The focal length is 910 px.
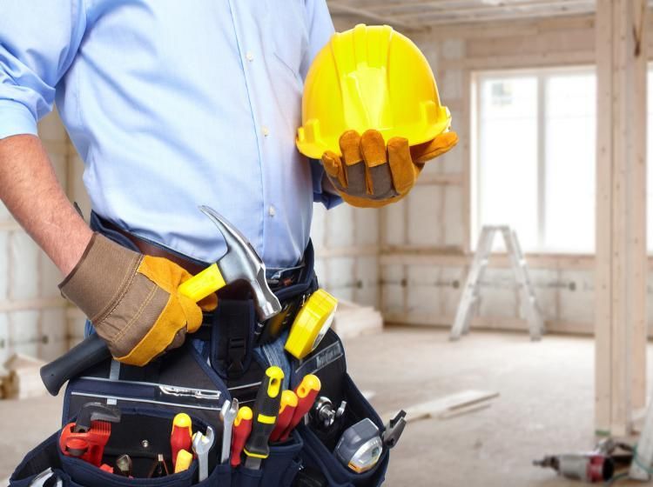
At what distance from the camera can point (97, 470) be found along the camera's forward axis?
123 centimetres

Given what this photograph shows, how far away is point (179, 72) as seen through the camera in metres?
1.33

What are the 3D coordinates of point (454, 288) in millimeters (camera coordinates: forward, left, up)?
(10164, -1439, -502)

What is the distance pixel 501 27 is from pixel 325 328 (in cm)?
868

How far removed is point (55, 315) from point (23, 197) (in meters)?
6.47

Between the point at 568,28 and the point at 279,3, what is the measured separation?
8.38 m

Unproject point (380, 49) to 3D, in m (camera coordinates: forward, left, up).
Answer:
(1.52, -0.09, 0.33)

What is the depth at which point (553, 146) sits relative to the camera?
949 cm

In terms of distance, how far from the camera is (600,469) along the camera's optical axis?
4.38m

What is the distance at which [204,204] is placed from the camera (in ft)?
4.43

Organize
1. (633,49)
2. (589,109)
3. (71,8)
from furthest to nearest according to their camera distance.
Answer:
(589,109), (633,49), (71,8)

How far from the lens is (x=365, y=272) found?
10391 mm

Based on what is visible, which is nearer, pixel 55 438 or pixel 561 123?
pixel 55 438

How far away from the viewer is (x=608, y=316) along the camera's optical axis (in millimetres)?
5145

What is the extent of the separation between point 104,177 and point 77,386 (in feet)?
1.01

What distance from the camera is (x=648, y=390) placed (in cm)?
648

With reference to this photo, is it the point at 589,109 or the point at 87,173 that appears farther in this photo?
the point at 589,109

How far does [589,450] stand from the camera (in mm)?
4973

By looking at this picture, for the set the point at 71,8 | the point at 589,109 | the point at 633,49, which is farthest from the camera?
the point at 589,109

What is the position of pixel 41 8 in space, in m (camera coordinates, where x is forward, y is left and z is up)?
(1.22, 0.38, 0.32)

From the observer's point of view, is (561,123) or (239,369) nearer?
(239,369)

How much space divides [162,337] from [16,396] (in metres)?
5.58

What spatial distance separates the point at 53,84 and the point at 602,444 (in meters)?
4.06
